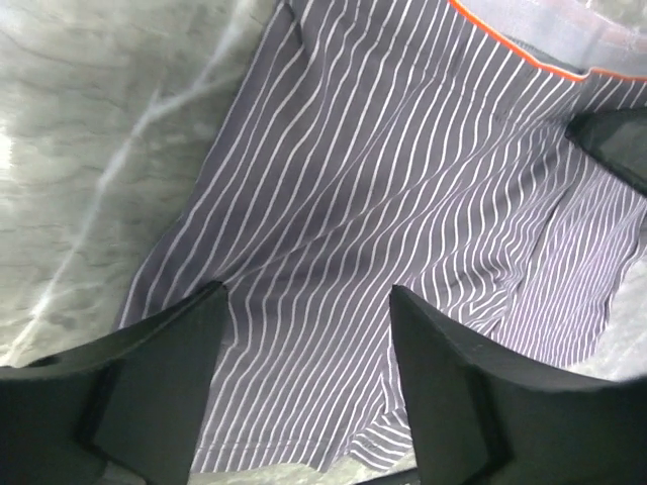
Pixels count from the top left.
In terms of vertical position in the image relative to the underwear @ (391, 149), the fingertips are further down.
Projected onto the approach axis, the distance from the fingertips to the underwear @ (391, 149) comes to 0.048m.
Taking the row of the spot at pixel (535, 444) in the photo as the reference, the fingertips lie above it.
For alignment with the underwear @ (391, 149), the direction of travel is right.
